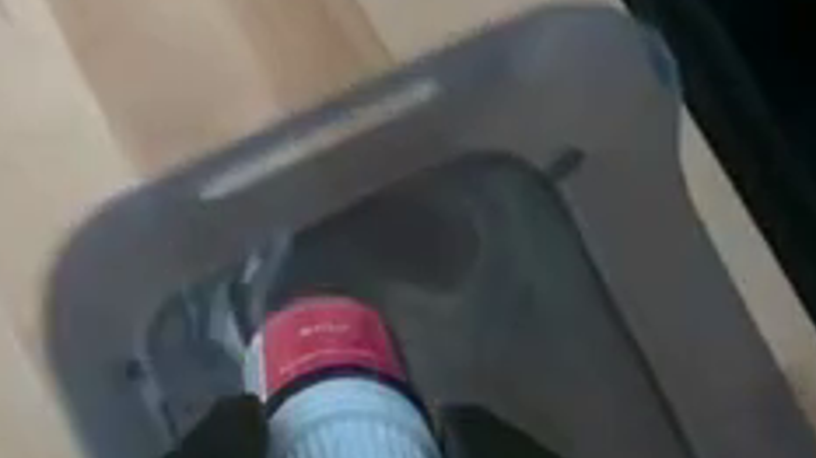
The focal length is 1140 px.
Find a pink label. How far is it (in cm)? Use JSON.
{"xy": [327, 333], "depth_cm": 11.5}
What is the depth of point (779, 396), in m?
0.296
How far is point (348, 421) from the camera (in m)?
0.099
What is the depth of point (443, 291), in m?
0.301
